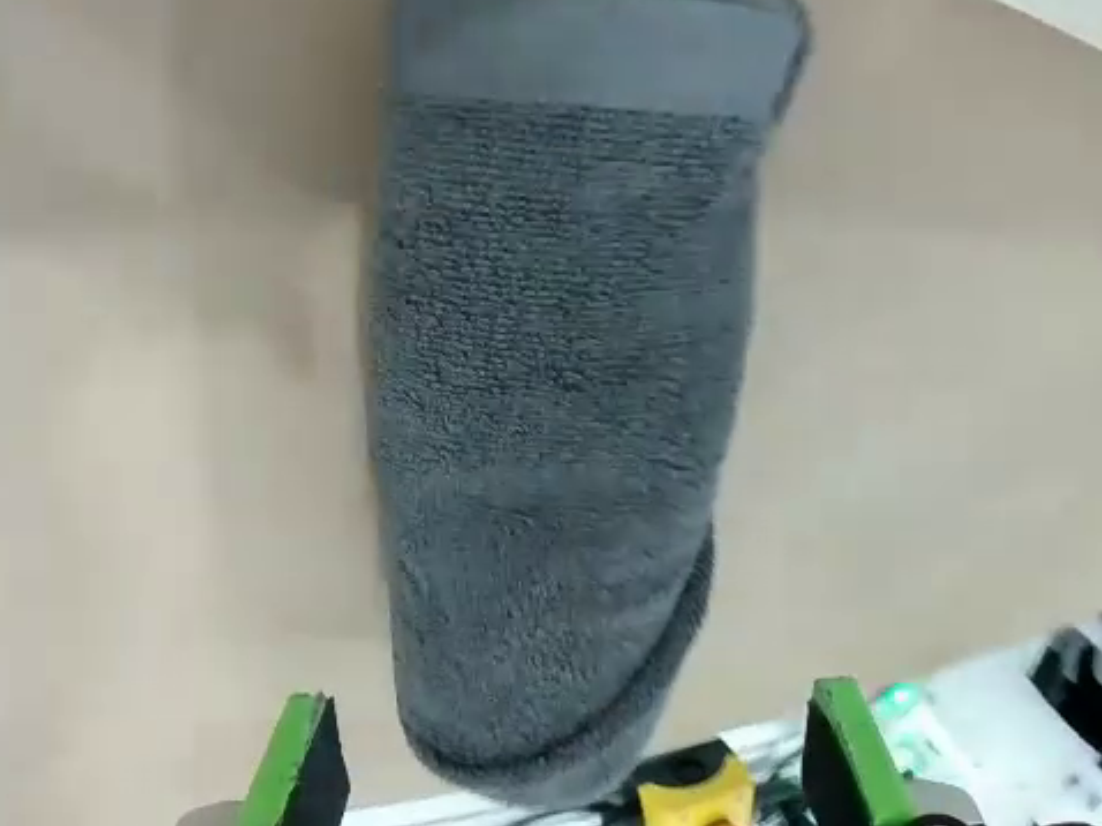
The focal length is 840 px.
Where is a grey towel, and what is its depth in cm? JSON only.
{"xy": [552, 370], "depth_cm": 15.9}
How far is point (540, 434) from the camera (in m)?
0.167
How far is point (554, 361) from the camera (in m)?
0.158
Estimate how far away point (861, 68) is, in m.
0.223
